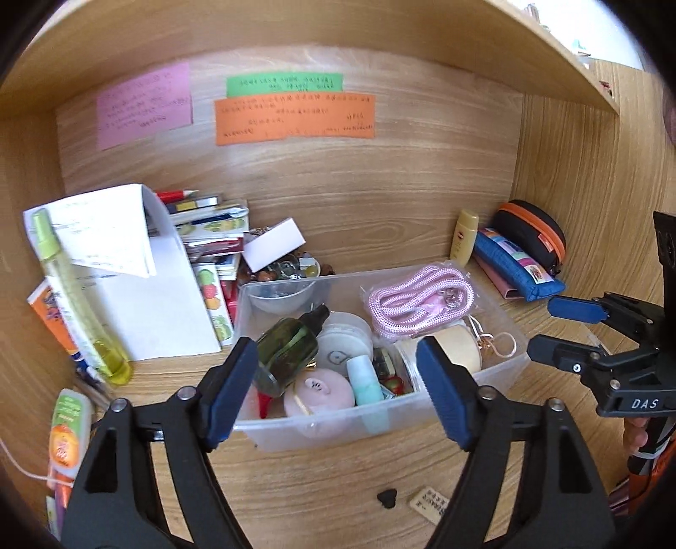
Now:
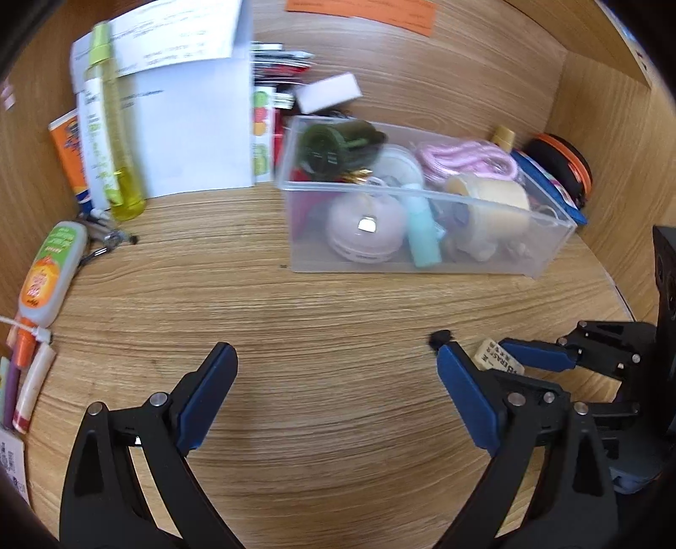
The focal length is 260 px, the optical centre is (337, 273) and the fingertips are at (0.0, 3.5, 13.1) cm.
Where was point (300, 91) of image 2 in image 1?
[244, 251]
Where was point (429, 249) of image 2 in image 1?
[378, 420]
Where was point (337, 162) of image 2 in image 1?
[277, 381]
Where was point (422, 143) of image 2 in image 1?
[373, 287]
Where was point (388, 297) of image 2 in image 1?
[344, 464]
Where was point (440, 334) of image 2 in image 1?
[385, 494]
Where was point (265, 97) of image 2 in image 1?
[210, 274]
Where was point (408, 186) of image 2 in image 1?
[354, 361]
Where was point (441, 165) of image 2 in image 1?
[390, 319]
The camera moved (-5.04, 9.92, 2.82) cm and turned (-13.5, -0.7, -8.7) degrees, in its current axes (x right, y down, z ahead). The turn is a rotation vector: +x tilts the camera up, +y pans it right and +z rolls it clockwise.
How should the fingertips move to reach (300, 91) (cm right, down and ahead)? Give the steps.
In image 1: (244, 251)
Lens distortion: too large to triangulate
Depth by eye ~ 24.1 cm
Right of the camera ~ -4.2 cm
Down from the camera ~ -20.7 cm
From the fingertips = (right, down, depth) - fingertips = (-4.2, -20.7, 24.1) - (0.0, 3.5, 13.1) = (-4.2, -24.2, 11.0) cm
Between the fingers? no
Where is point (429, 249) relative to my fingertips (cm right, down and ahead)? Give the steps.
In image 1: (378, 420)
Lens distortion: too large to triangulate
Depth by eye ~ 18.0 cm
Right of the camera ~ 6.7 cm
Down from the camera ~ -1.7 cm
From the fingertips = (right, down, depth) - fingertips = (6.7, -1.7, 18.0) - (0.0, 3.5, 13.1) = (6.7, -5.2, 4.9) cm
Between the fingers? no
